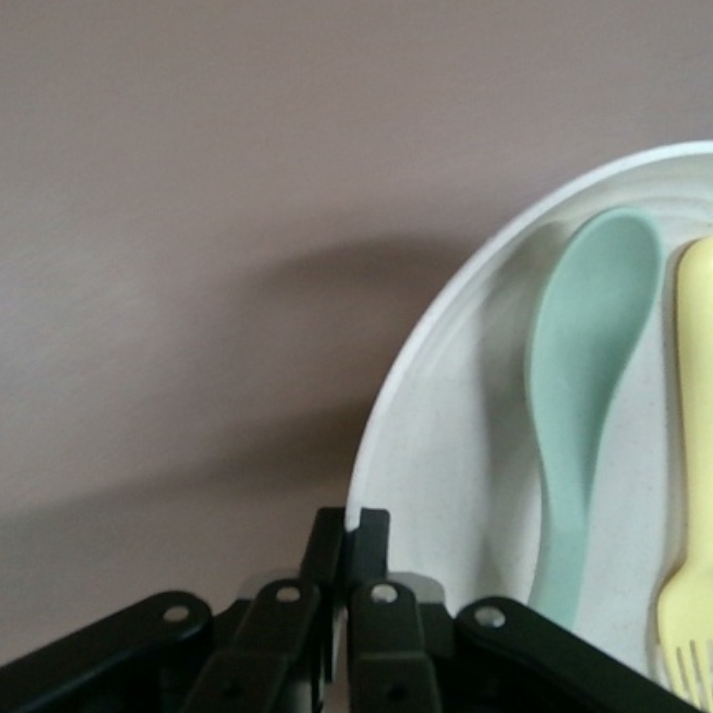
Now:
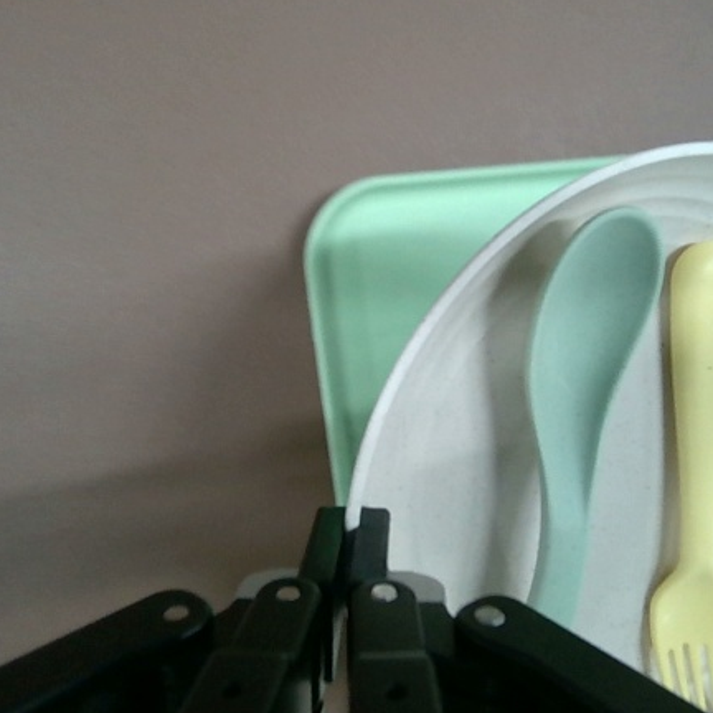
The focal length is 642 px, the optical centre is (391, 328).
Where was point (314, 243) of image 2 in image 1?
out of view
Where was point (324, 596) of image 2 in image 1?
on the gripper
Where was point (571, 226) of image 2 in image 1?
moved
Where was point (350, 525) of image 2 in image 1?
on the gripper
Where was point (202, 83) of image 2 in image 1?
out of view
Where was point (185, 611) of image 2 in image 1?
on the gripper
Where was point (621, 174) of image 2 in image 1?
moved
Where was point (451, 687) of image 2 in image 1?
on the gripper
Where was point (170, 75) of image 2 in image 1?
out of view
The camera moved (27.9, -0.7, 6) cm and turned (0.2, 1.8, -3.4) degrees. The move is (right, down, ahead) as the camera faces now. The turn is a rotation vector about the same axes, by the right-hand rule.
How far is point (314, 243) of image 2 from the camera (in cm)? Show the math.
Match in image 1: out of view, so can't triangulate
Depth ≈ 25.2 cm
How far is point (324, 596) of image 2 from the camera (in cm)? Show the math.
Match in image 1: it moves with the camera, so can't triangulate
Depth ≈ 12.4 cm
